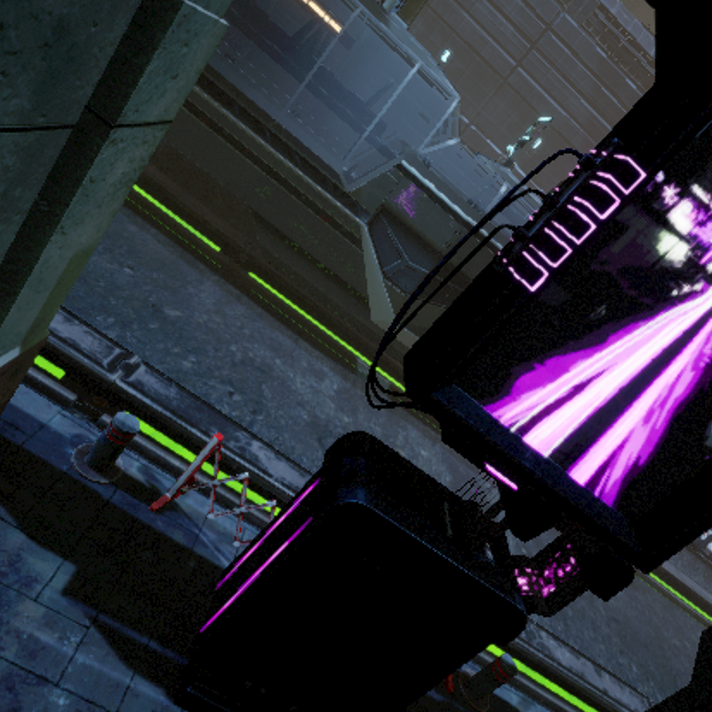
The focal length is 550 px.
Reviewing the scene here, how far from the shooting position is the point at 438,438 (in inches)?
540

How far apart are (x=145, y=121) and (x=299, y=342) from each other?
9597mm

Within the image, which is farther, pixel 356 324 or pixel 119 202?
pixel 356 324

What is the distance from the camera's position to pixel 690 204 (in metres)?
2.54

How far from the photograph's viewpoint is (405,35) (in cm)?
1097

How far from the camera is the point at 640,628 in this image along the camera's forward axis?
43.1 feet

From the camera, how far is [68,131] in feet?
7.75

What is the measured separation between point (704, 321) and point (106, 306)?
837 cm

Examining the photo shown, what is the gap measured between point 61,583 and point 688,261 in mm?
4529

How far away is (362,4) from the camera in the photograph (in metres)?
10.8

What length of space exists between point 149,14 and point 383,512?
2723 millimetres

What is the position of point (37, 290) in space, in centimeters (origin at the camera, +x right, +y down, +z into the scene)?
(-187, -38, 331)

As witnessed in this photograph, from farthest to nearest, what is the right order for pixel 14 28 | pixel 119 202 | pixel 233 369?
1. pixel 233 369
2. pixel 119 202
3. pixel 14 28

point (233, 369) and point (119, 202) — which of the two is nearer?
point (119, 202)

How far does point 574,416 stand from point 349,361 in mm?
10641

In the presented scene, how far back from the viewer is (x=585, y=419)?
3.03m

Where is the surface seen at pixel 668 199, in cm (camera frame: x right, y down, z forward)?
(147, -74, 254)

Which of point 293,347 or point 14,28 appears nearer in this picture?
point 14,28

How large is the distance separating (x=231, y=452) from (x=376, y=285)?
592 centimetres

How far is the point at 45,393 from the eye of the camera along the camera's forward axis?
21.9ft

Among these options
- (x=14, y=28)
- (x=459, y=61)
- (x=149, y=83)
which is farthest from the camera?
(x=459, y=61)

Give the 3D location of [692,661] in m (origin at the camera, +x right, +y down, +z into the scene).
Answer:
(8.59, 7.79, 13.74)

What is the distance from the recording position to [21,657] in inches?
140
